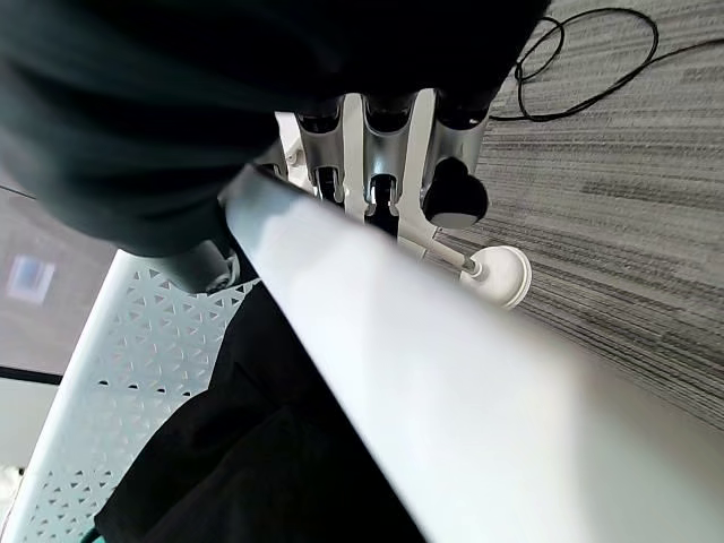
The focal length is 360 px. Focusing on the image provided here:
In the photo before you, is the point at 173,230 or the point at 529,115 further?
the point at 529,115

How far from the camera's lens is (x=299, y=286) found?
0.064 meters

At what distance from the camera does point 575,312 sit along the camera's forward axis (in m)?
0.588

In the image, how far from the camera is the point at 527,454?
1.55 inches

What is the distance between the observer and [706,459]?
37mm

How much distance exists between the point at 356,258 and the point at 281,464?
7.6 cm

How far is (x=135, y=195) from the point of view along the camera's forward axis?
6.3 cm

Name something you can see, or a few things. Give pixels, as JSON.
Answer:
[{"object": "white round-footed stand", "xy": [498, 275]}]

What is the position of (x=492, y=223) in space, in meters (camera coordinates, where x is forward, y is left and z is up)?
(0.755, -0.318, 0.135)

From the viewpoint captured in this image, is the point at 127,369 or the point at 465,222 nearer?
the point at 465,222

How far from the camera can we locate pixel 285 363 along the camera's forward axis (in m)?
0.139

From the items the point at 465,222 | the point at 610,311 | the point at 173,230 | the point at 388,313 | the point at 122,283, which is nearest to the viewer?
the point at 388,313

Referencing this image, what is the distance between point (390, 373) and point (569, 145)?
0.809m

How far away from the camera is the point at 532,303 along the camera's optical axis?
2.102 ft

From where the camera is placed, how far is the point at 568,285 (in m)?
0.607

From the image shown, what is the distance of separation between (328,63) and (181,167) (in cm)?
2.9

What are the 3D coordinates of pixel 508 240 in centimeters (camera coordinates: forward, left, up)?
(71.3, -33.2, 9.4)

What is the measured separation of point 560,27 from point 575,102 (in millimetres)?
221
